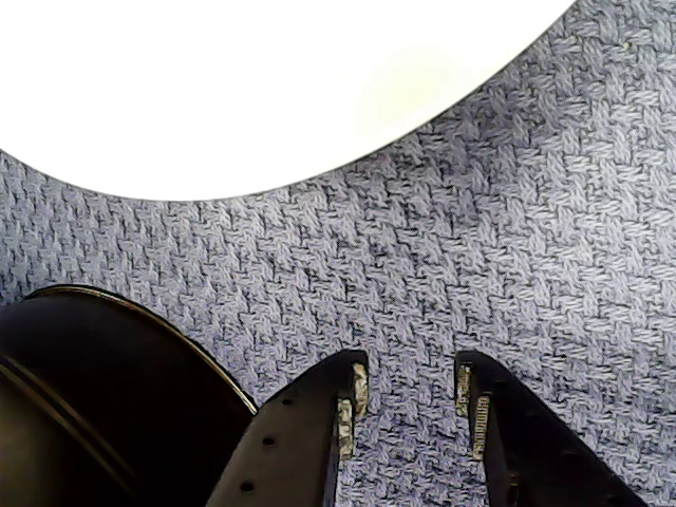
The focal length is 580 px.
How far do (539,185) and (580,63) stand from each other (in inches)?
1.07

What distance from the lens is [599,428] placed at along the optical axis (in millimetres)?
126

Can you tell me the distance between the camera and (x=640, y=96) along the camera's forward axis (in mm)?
99

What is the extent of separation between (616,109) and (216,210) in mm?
102

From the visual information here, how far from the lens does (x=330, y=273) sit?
0.142m

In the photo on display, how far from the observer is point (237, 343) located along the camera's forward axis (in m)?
0.157

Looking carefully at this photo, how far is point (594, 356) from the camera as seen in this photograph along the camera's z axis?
12.1 cm

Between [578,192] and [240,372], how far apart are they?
0.105 m

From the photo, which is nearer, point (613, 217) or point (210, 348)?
point (613, 217)

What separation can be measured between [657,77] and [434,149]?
51 millimetres

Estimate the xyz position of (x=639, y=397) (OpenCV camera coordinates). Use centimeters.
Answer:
(6.1, 3.5, 11.9)

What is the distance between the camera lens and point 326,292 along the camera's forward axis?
14.4 centimetres

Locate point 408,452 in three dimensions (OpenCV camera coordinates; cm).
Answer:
(0.8, 5.6, 15.1)

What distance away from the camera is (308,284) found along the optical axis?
14.5cm

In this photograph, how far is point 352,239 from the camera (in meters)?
0.137

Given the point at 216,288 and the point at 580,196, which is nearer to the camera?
the point at 580,196

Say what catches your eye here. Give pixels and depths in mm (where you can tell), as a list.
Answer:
- white plate (264, 95)
- black recipient (95, 412): 113 mm
